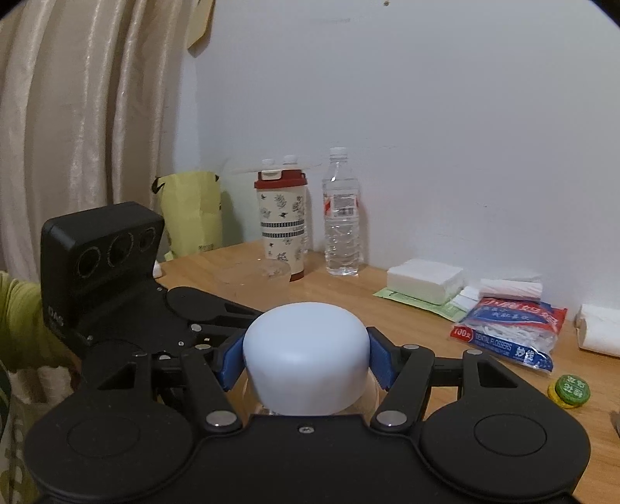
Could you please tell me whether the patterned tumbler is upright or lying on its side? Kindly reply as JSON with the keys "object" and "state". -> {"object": "patterned tumbler", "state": "upright"}
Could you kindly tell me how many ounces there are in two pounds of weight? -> 32 ounces
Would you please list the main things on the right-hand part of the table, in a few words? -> White block, red and blue plastic packet, small green-topped item, white rolled items
distance camera point x=396, y=222
In metres, please. -> approximately 0.484m
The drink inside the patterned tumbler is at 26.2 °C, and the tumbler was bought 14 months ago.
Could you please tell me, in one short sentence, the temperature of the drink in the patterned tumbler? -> The drink in the patterned tumbler is at 26.2 °C.
what is distance between the patterned tumbler at pixel x=283, y=228 and point x=396, y=222
In metres, please. -> approximately 0.196m
From where this photo was taken, how far away is point x=88, y=354? In metres, please. -> approximately 0.109m
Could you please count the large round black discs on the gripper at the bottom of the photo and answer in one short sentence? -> There are two large round black discs.
Need depth of the white cap at pixel x=306, y=364 from the camera. In metres, please. -> approximately 0.108m
